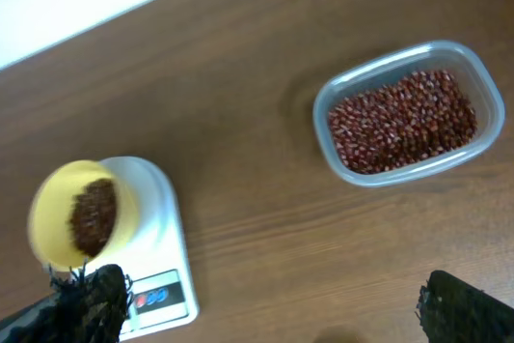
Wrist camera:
A vertical line starts at the photo's centre and slides sideways. To cross the bowl at pixel 436,54 before reaching a side edge, which way should it slide, right or left?

Right.

Suppose the picture is shown in a mirror. Does the bowl at pixel 436,54 then appear on the left?

Yes.

Because of the scale at pixel 152,259, which side of the frame is the safe lane, right or left?

Right.

